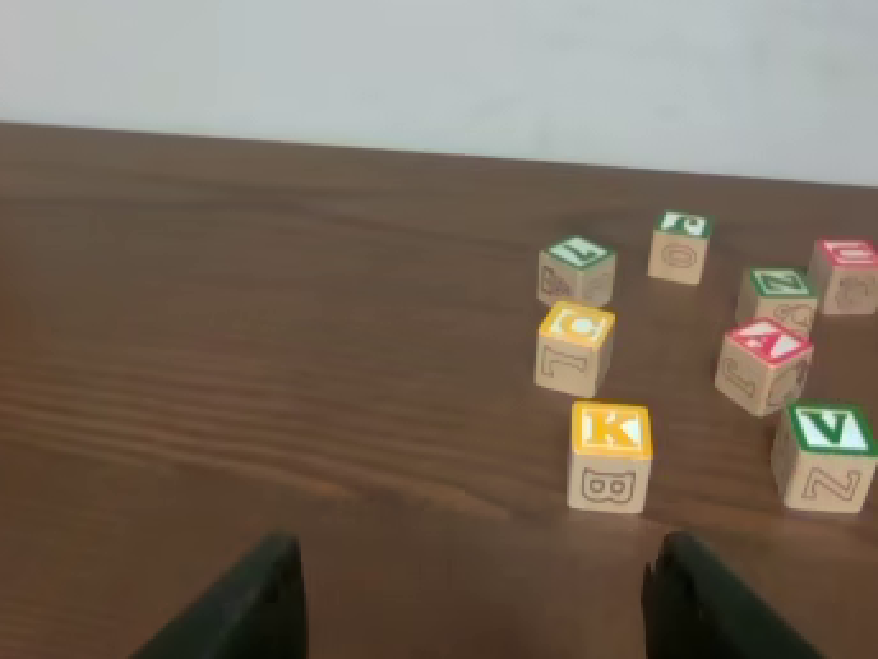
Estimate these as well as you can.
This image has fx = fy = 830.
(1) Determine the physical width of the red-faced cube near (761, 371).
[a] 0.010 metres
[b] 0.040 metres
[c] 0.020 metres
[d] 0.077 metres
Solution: b
